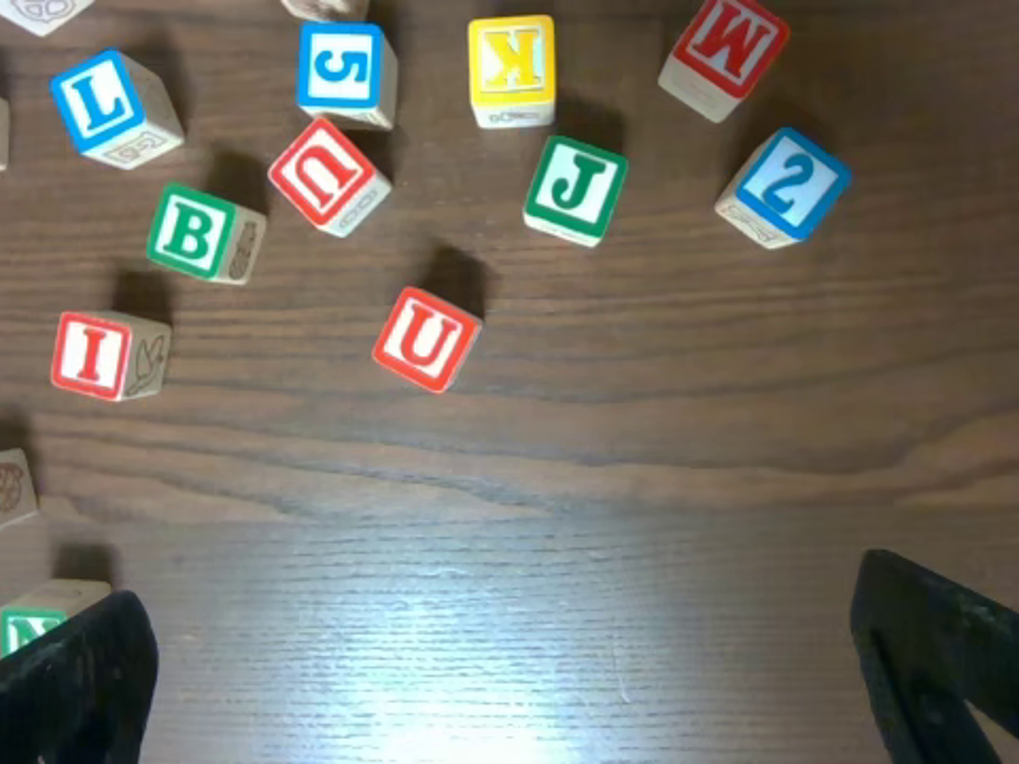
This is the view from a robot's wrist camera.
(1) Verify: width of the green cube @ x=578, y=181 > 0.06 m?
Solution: Nope.
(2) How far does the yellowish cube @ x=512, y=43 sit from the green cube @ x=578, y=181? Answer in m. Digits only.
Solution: 0.053
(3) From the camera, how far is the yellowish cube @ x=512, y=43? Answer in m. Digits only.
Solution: 0.241
